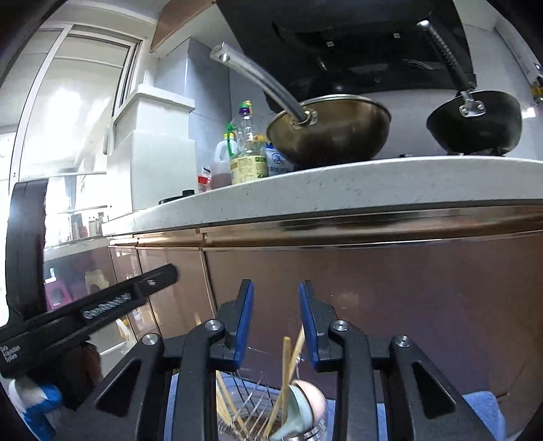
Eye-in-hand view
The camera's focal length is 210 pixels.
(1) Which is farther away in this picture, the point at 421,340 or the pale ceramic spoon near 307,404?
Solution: point at 421,340
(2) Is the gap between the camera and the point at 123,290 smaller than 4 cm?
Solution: no
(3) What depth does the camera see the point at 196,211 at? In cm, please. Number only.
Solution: 29.2
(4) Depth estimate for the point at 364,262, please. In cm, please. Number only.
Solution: 20.5
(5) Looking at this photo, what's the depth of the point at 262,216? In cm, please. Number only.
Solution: 24.3
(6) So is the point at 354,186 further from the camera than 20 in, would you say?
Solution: no
